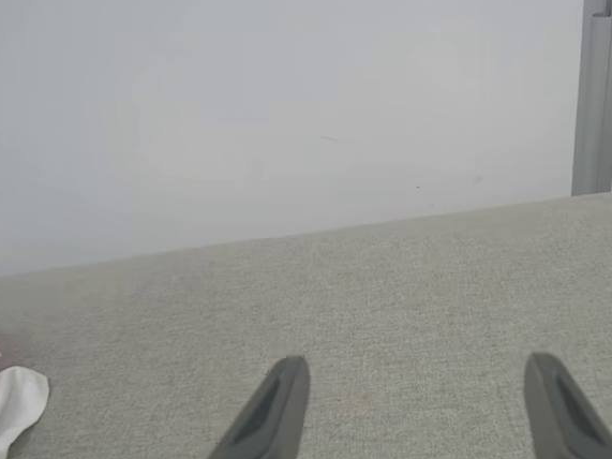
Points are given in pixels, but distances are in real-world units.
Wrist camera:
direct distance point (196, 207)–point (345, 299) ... 315 mm
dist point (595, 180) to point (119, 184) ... 528 mm
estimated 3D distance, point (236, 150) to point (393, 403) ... 376 mm
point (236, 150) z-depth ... 556 mm
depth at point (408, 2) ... 483 mm
